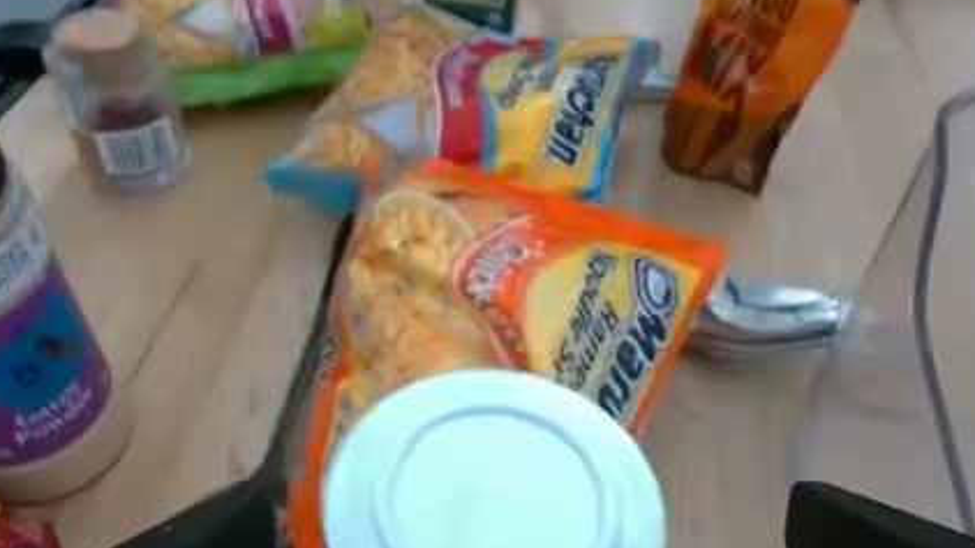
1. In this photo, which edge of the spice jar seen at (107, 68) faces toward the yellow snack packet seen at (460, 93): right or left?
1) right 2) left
1
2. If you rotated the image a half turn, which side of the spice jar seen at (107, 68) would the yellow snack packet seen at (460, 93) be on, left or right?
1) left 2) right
1
